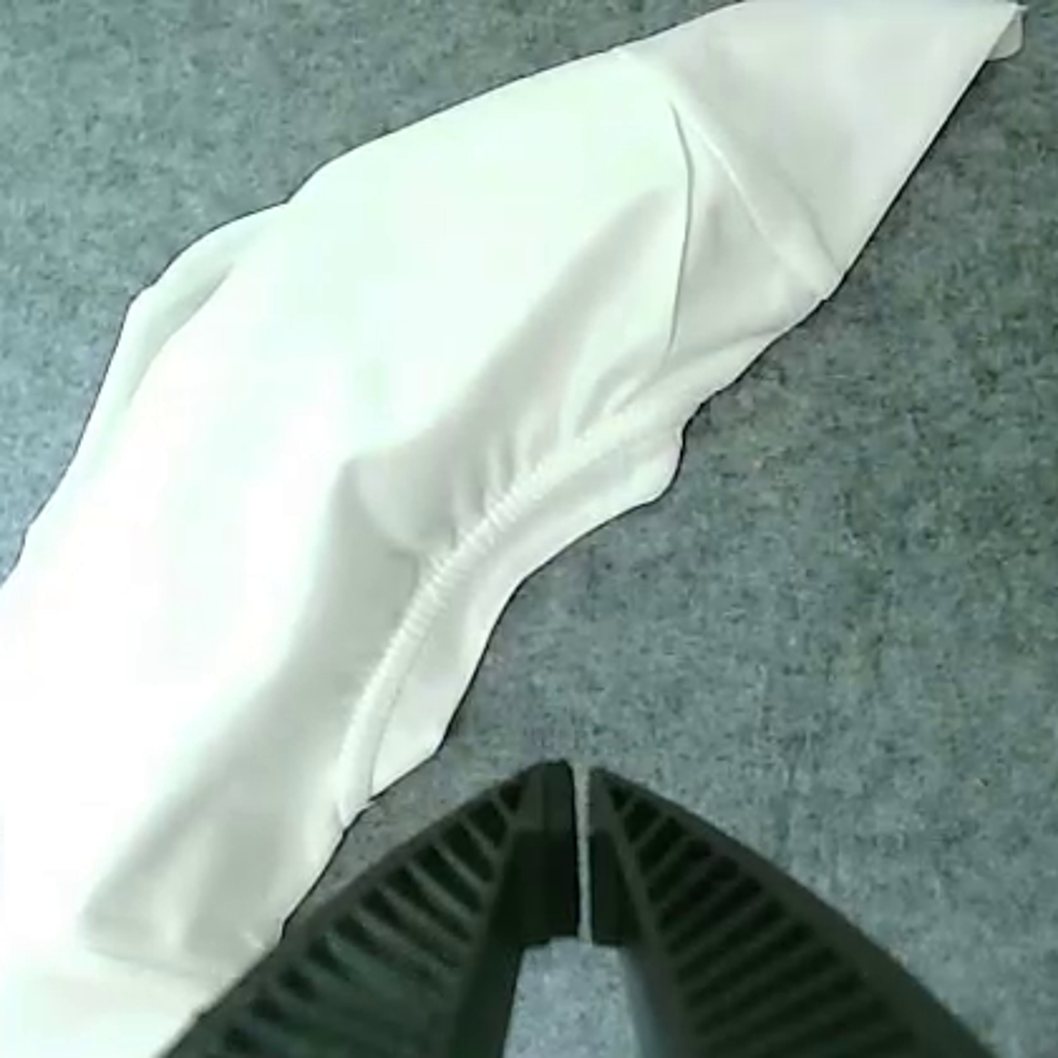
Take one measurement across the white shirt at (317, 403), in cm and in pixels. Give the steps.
Actual size ≈ 11.9 cm
Edges: (165, 273), (522, 580)
Size in pixels = √((522 − 165)² + (580 − 273)²) = 471 px
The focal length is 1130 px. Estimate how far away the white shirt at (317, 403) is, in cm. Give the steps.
Depth = focal length × actual size ÷ size in pixels = 1130 × 11.9 ÷ 471 = 28.5 cm
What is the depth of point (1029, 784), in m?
0.283
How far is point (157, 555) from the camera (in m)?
0.270
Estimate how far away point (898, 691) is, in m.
0.291
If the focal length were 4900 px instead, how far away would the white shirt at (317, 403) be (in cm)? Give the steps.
Depth = focal length × actual size ÷ size in pixels = 4900 × 11.9 ÷ 471 = 123.8 cm
